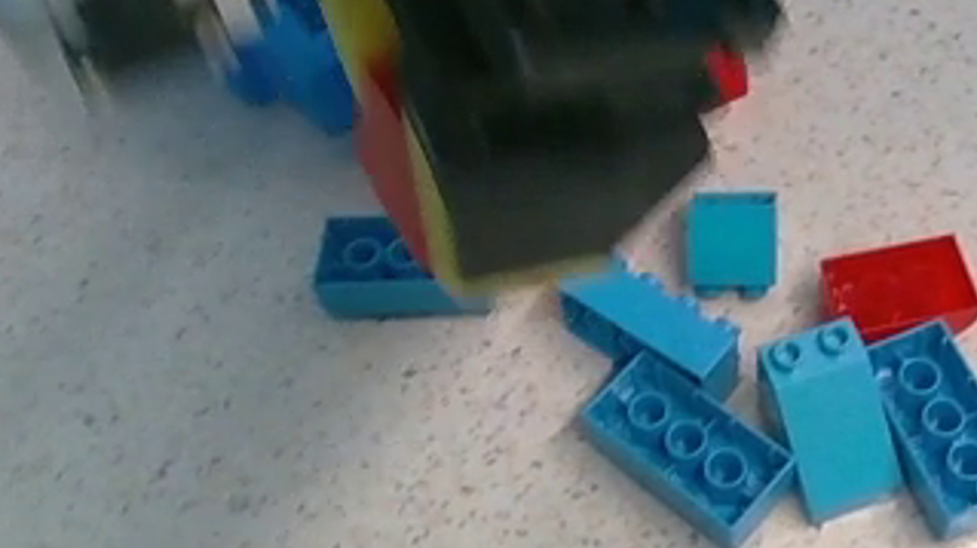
[request] In the real world, how wide is the light blue lego at (819, 387)?
[reply] I'd put it at 32 millimeters.
[request] Am I right that the light blue studded plastic brick at (730, 225) is wider than 20 millimeters? Answer yes or no.
[reply] Yes.
[request] i need the depth for the light blue studded plastic brick at (730, 225)
[reply] Maybe 417 millimeters.
[request] How long is the light blue lego at (819, 387) in actual size?
[reply] I make the light blue lego at (819, 387) about 58 millimeters.
[request] Looking at this photo, what's the depth of the light blue lego at (819, 387)?
[reply] 369 millimeters from the camera.
